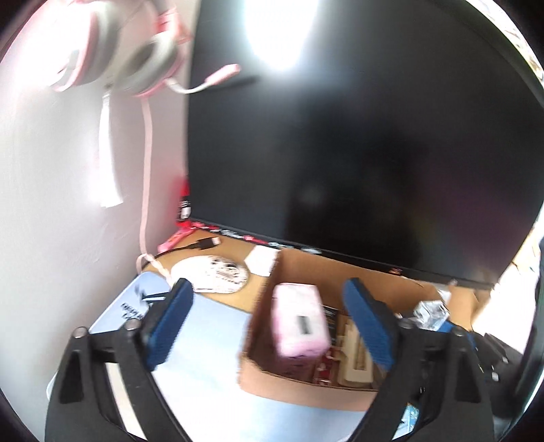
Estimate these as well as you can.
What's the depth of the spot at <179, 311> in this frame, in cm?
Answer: 8 cm
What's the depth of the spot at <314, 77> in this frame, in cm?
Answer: 16 cm
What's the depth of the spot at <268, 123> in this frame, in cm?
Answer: 19 cm
